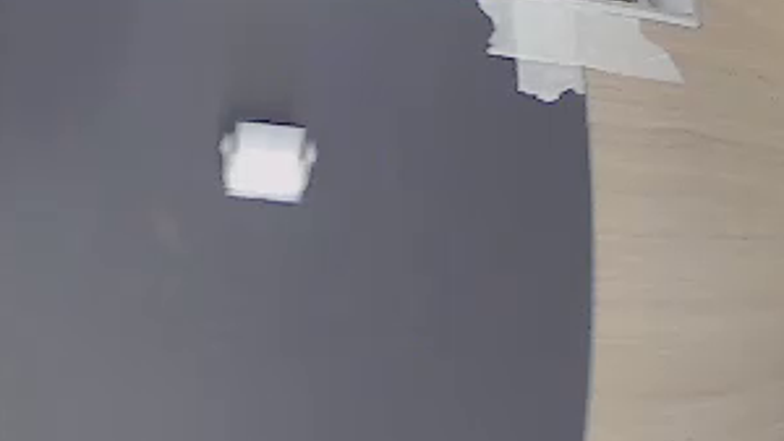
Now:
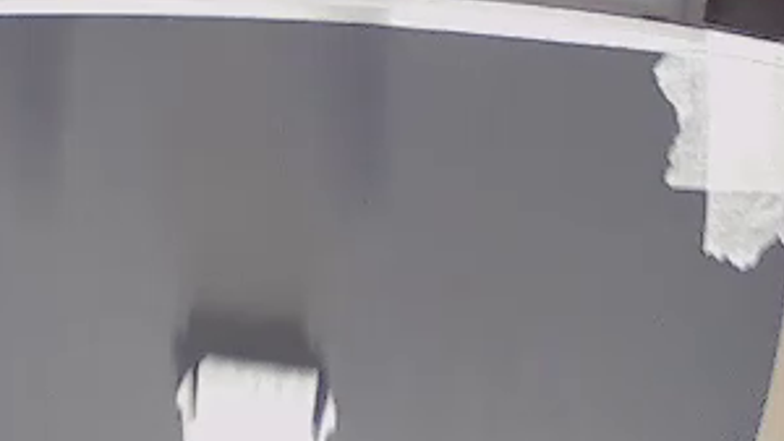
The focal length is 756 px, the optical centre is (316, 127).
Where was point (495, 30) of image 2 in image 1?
out of view
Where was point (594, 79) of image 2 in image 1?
[442, 3]
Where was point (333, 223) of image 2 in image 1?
[307, 63]
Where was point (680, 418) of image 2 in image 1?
[527, 188]
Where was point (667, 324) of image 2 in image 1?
[502, 127]
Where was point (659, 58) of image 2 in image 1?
out of view
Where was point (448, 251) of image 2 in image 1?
[368, 78]
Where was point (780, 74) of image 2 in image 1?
[564, 4]
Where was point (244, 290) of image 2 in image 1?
[260, 96]
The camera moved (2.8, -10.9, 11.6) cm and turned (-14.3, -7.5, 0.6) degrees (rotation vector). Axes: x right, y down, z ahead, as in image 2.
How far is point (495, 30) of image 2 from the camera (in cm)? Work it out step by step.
Same point in image 1: out of view, so can't triangulate
Depth ≈ 14.5 cm
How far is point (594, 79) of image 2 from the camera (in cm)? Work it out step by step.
Same point in image 1: (442, 3)
Lens distortion: too large to triangulate
Depth ≈ 14.3 cm
